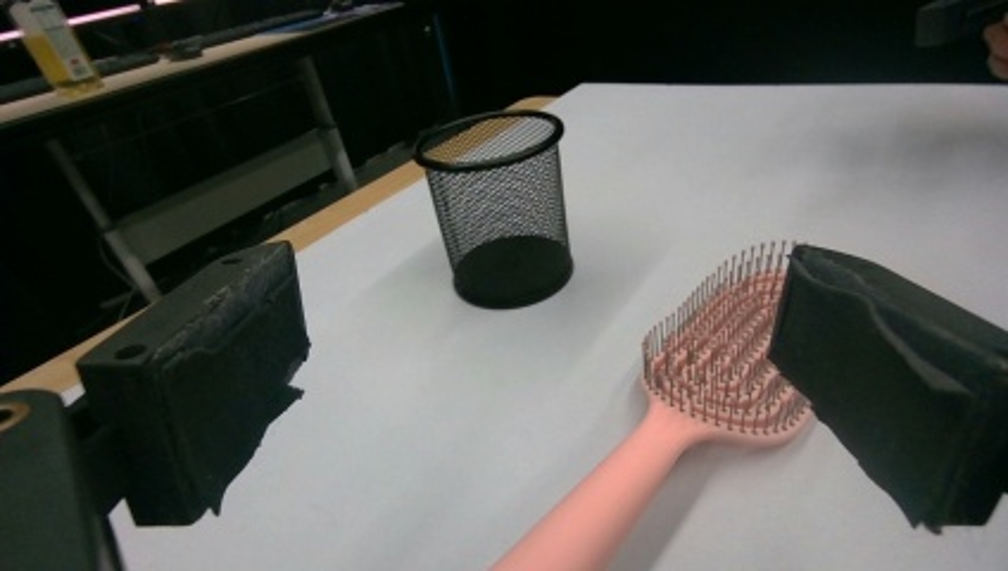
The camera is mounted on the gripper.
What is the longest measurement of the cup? Approximately 0.126 metres.
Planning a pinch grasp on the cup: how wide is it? Maybe 0.076 metres.
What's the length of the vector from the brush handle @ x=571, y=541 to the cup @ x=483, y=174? About 0.181 metres, straight-line.
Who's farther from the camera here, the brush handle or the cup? Farther: the cup
